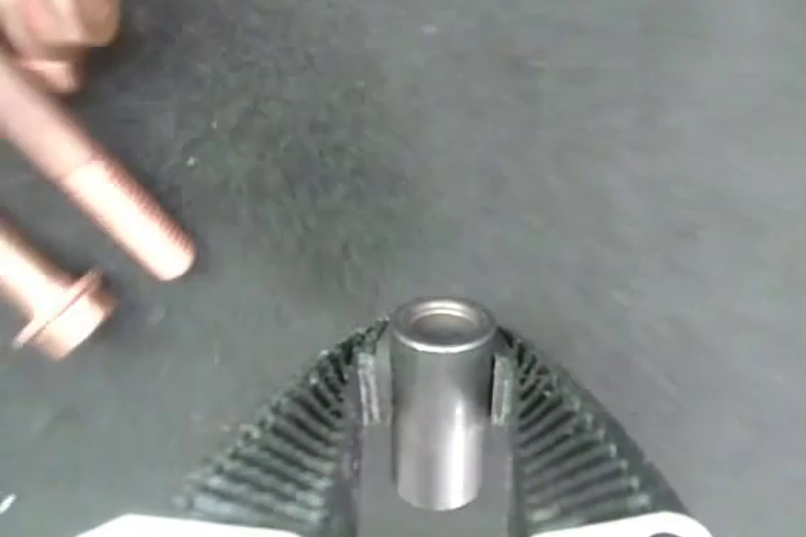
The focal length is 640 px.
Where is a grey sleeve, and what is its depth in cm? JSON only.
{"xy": [439, 409], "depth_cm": 11.5}
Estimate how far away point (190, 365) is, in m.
0.162
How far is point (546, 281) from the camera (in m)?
0.145
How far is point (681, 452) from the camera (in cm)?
17.0
